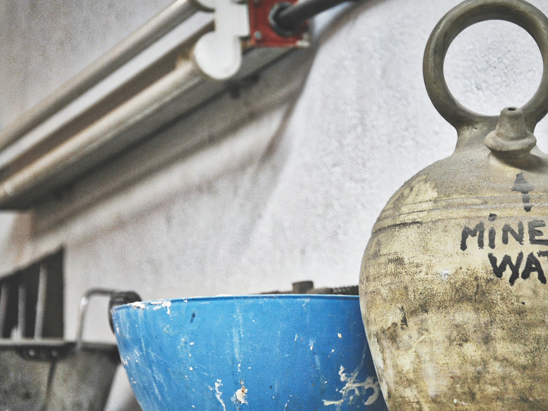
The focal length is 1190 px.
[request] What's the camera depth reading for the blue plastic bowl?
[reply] Looks like 1063mm.
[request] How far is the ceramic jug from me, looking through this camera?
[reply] Roughly 912mm.
